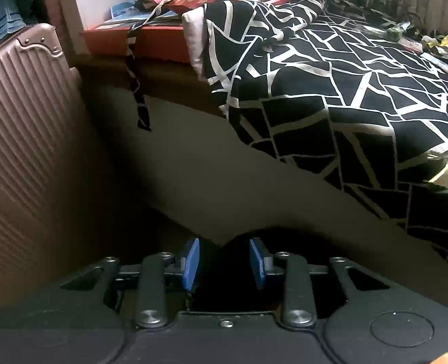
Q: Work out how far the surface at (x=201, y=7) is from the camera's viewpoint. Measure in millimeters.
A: Close to 245 millimeters.
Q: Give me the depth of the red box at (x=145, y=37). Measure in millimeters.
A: About 306 millimeters.
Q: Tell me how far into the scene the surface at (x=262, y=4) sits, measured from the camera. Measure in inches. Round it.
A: Depth: 12 inches.
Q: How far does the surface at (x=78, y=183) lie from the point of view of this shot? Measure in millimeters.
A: Maybe 473 millimeters.
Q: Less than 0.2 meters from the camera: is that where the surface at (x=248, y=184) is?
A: Nope
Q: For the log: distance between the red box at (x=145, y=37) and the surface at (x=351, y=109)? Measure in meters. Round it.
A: About 0.28 meters apart.
